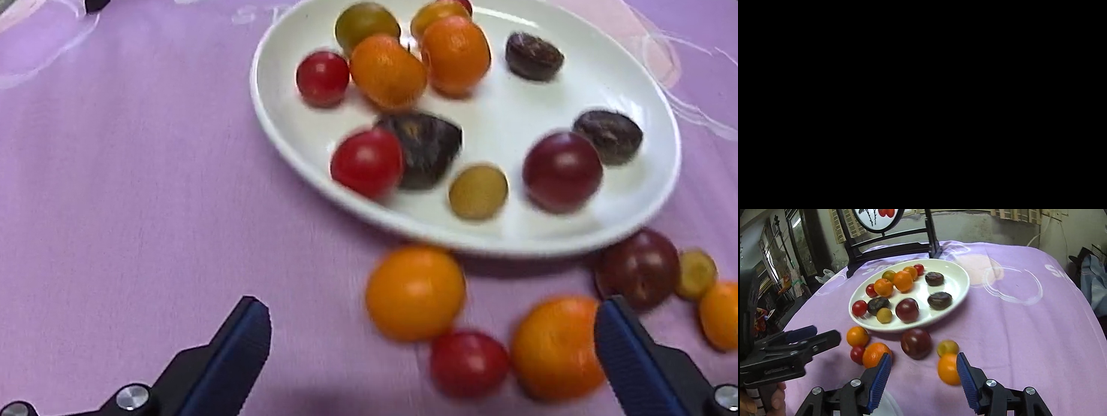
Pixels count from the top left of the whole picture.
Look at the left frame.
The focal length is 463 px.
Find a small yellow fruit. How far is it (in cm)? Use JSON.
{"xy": [478, 192], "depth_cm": 20.7}
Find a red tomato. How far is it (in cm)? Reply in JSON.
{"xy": [366, 161], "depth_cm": 18.6}
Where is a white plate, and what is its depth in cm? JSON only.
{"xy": [655, 136], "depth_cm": 26.3}
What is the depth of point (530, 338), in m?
0.164
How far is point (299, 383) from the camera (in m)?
0.163
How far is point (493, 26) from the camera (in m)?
0.338
